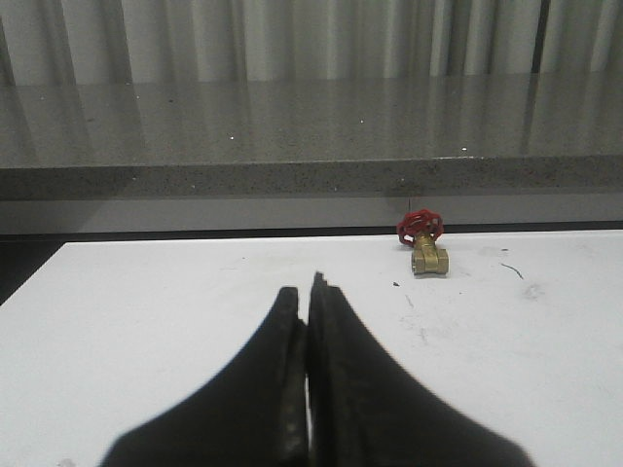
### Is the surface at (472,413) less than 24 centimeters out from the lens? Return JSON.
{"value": false}

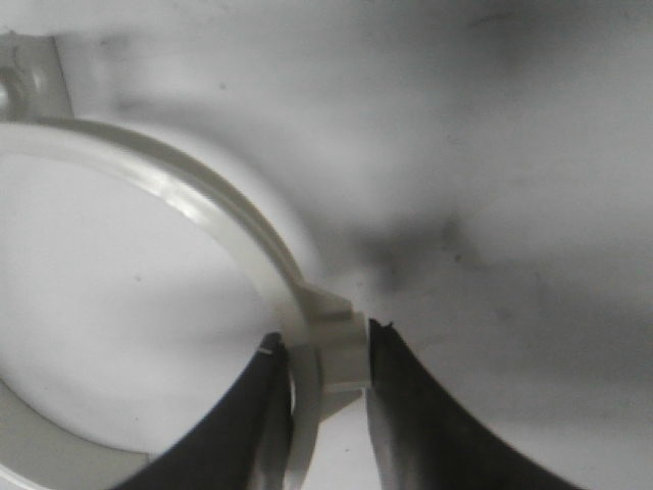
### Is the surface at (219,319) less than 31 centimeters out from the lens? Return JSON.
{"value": true}

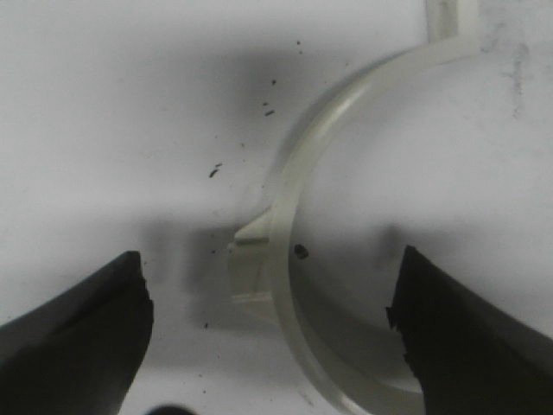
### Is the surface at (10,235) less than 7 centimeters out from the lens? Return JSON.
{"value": false}

